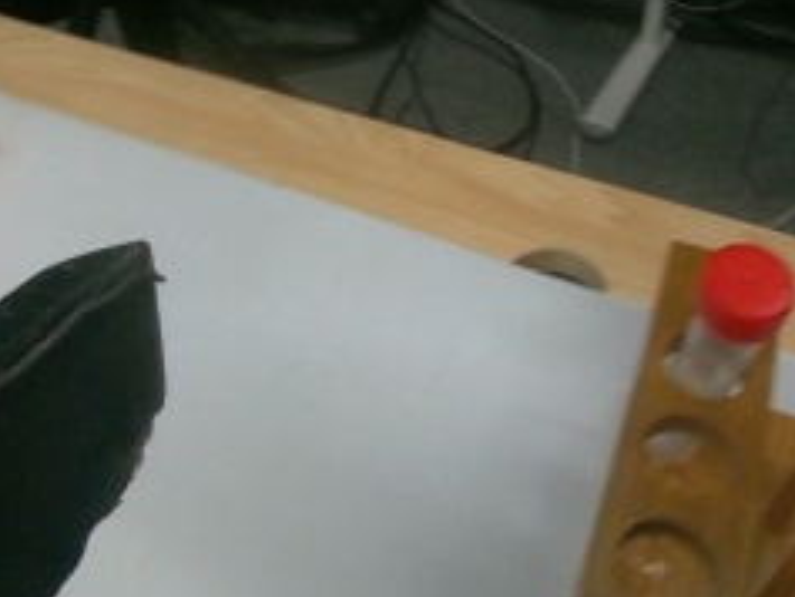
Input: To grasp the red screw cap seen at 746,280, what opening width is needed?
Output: 20 mm
